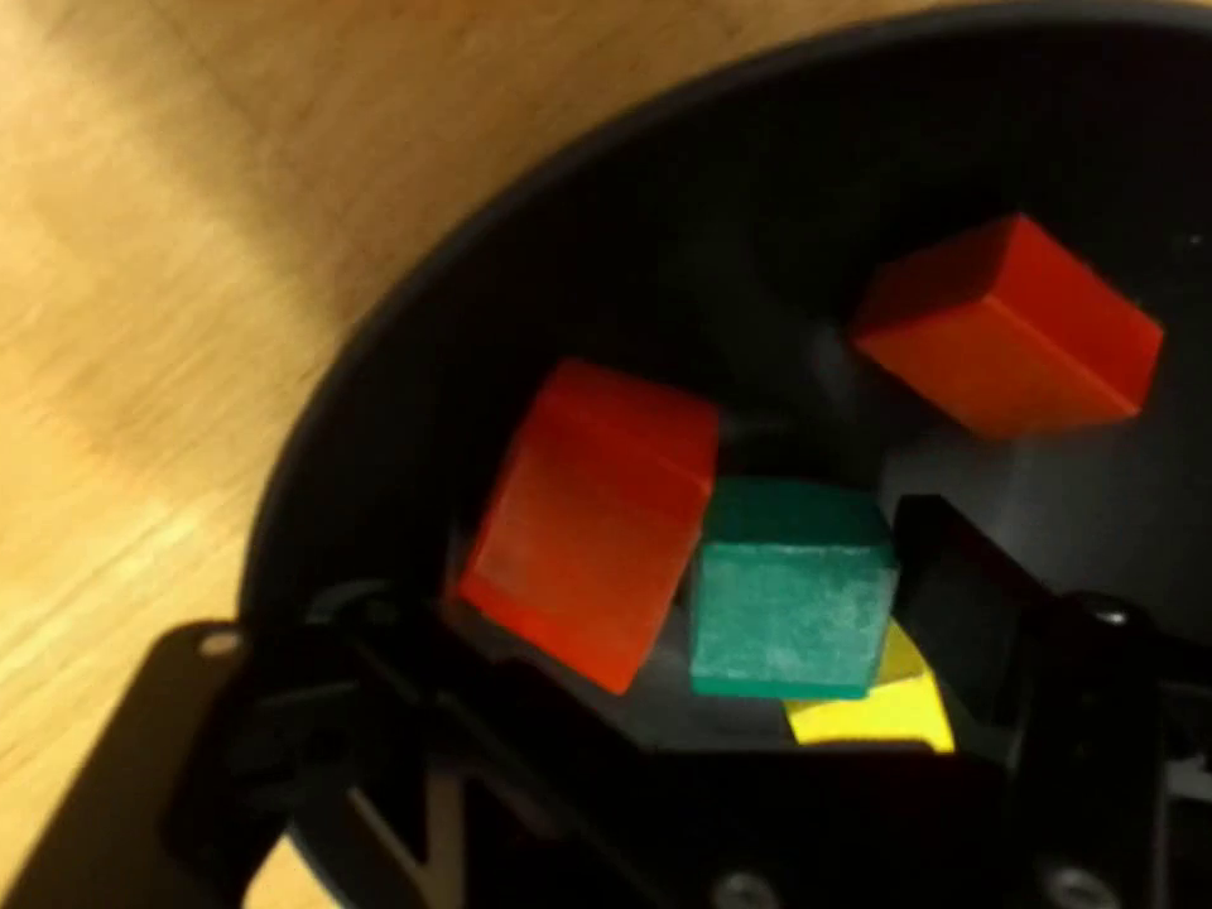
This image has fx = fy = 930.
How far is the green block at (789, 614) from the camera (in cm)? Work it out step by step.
Real span: about 4.0 cm
Endpoints: (785, 700), (797, 479)
Apparent span = sqrt((797 - 785)^2 + (700 - 479)^2) = 221 px
Distance = focal length * real span / apparent span = 930 * 4.0 / 221 = 16.8 cm
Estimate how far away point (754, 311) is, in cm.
15.9
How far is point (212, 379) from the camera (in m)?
0.166
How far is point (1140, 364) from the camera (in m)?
0.134
